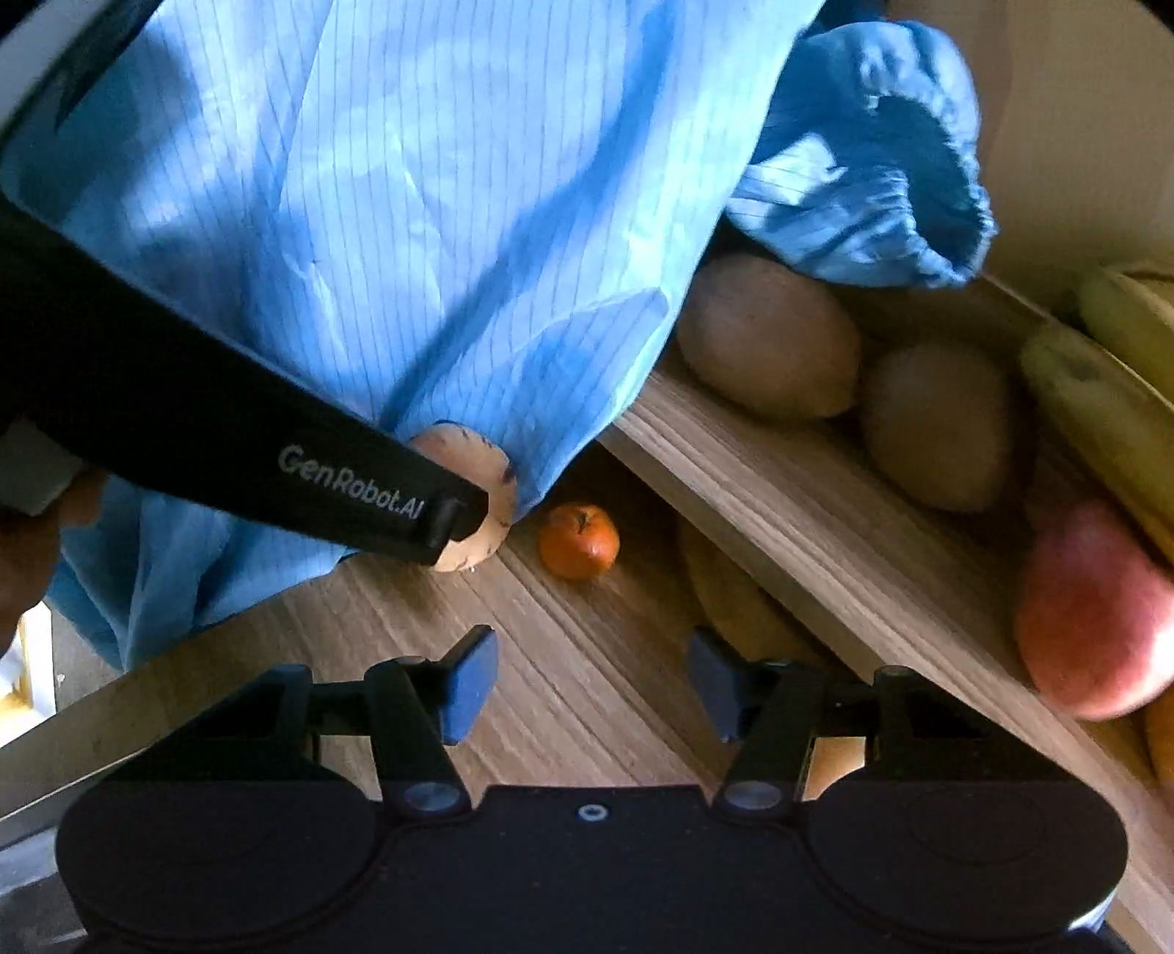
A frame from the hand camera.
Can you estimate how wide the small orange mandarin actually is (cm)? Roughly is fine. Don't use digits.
three centimetres
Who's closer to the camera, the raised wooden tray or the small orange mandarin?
the raised wooden tray
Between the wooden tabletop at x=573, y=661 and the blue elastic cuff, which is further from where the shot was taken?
the wooden tabletop
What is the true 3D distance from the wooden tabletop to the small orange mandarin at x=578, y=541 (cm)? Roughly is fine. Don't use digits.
four centimetres
